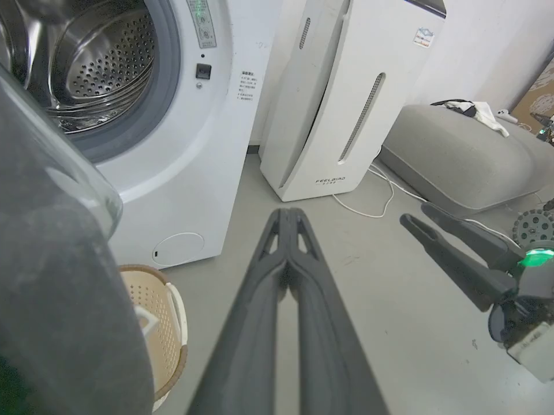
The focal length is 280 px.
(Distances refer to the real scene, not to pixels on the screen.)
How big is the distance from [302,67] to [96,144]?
60.8cm

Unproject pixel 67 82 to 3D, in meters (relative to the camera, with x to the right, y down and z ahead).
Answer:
(-0.477, -0.286, 0.643)

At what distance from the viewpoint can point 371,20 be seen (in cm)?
66.0

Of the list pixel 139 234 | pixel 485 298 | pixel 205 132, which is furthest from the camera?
pixel 139 234

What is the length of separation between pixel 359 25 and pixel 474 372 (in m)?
0.938

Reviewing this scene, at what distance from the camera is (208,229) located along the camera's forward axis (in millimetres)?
651

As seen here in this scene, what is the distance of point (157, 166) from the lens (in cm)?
49.8

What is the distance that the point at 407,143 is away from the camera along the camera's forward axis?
132.3cm

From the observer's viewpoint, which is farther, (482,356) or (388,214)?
(388,214)

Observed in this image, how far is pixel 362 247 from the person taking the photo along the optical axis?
3.156 ft

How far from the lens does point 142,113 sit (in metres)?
0.438

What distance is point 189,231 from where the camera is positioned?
0.629 m

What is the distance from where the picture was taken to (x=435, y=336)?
2.496 ft

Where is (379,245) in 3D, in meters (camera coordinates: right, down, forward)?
(0.364, 0.138, 0.995)

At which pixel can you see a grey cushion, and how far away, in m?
(464, 155), 1.124 m

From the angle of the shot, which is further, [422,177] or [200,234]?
[422,177]

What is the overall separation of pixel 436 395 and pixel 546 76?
7.275 feet

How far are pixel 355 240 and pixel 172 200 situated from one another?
2.148 ft
